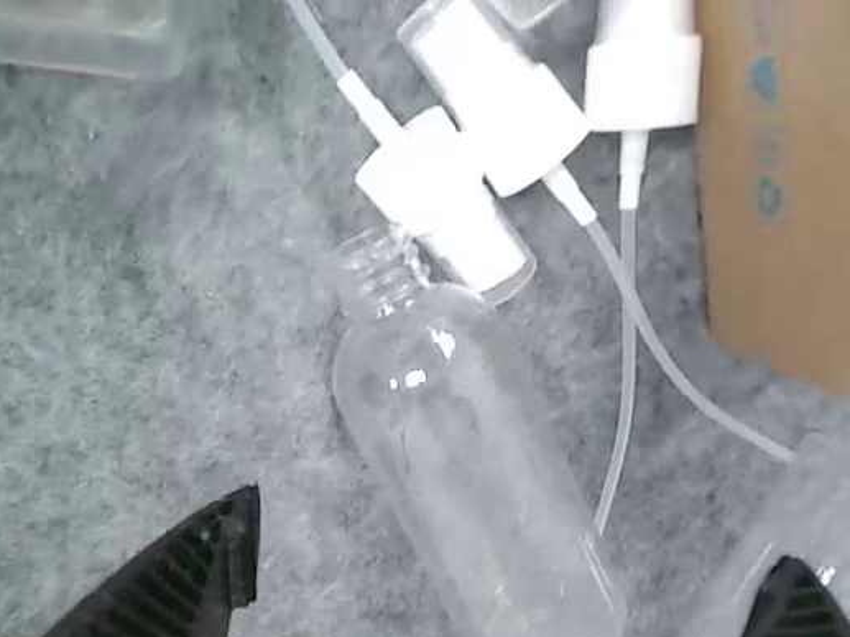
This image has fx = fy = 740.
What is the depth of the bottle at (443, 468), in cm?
20.0
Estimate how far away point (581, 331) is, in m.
0.194
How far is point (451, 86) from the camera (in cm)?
16.3
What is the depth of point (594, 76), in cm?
16.6
